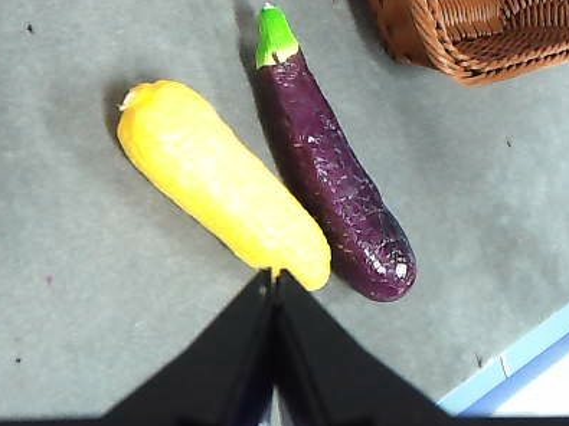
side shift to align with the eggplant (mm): right by 26
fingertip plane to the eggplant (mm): 202
